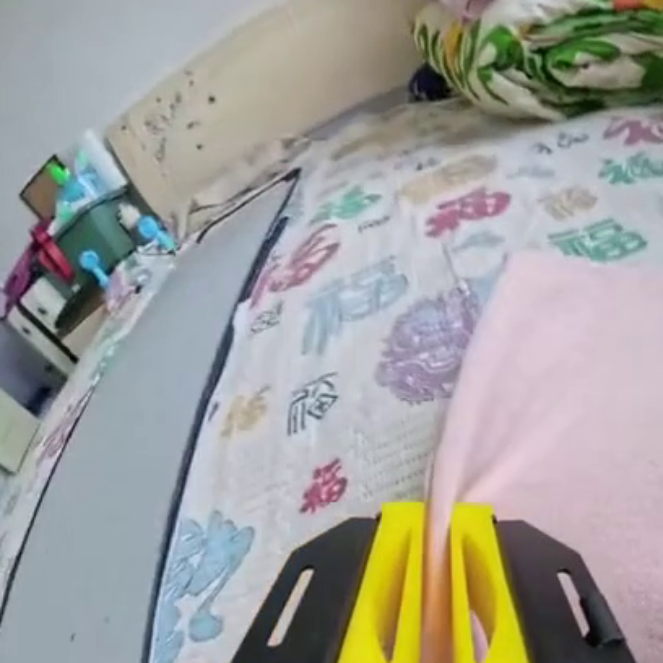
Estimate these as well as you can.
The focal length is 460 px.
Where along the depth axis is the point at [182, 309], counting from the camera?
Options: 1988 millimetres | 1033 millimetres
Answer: 1033 millimetres
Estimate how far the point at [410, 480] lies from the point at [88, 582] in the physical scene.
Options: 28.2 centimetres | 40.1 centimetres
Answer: 40.1 centimetres
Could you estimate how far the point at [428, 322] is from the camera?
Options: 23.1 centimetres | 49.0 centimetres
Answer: 49.0 centimetres
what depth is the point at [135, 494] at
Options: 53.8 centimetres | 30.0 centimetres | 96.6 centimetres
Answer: 53.8 centimetres
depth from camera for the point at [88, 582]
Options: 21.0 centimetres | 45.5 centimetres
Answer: 45.5 centimetres
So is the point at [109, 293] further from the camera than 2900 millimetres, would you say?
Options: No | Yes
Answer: No
